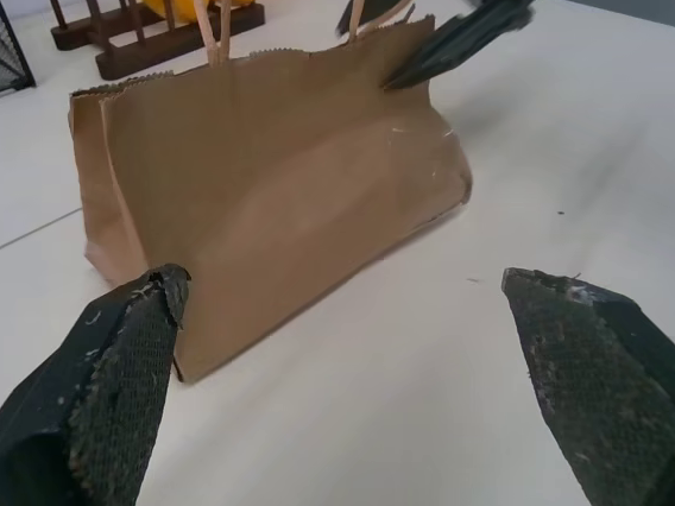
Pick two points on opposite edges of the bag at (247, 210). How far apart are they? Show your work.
True size ≈ 23.0 cm
Edges: (87, 247), (466, 161)
Size in the image = √((466 - 87)² + (247 - 161)²) = 389 px
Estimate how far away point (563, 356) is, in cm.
8.0
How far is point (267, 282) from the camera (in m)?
0.233
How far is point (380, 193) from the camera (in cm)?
26.4
